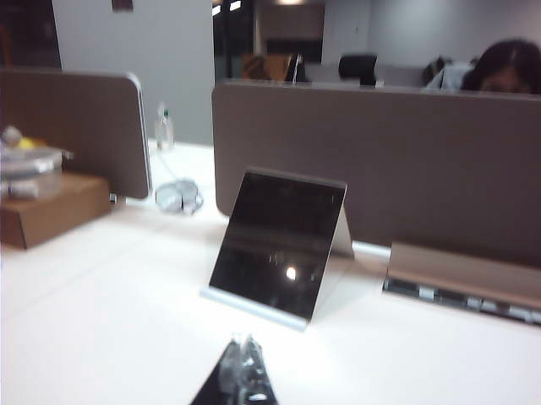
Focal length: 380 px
Estimate the distance between the camera and the surface at (142, 128). (Unit: m)

Around 0.928 m.

From this vantage point, how far off is the surface at (212, 322) in m?

Around 0.600 m.

From where this photo was taken, how far away is the surface at (289, 140) in m?

Around 0.782 m.

is the surface at (498, 316) behind the surface at (7, 125) depth-wise

Nope.

How far is the surface at (208, 175) from me, looking through this camera in m?

Around 1.327 m.

Where along the depth axis is the surface at (128, 320), counting from the camera in m?

Around 0.604 m.

